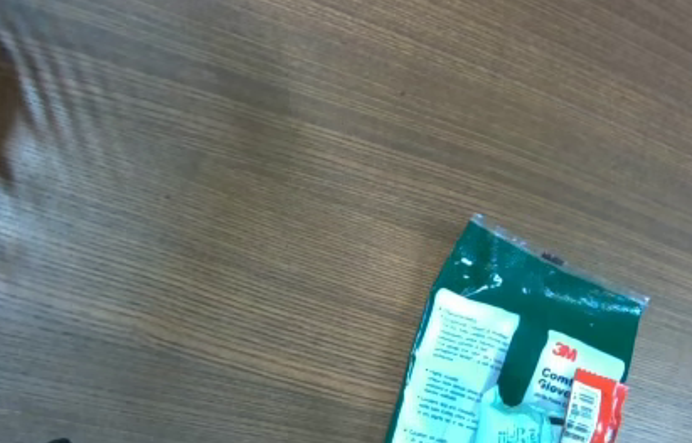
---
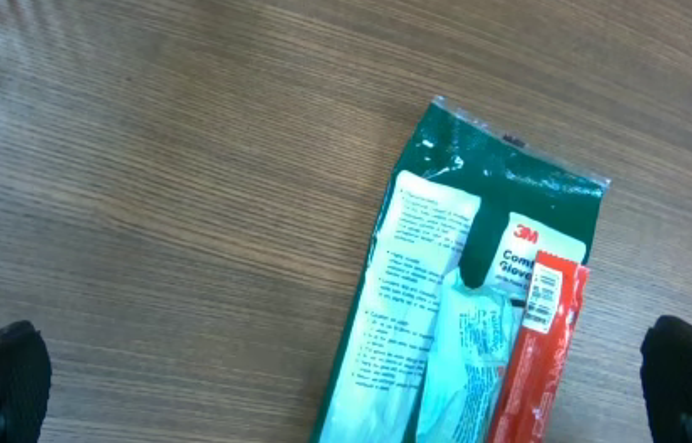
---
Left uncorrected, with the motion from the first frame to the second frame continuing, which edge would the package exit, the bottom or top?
Top
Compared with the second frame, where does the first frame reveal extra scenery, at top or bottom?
Top
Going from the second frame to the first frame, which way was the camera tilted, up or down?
Up
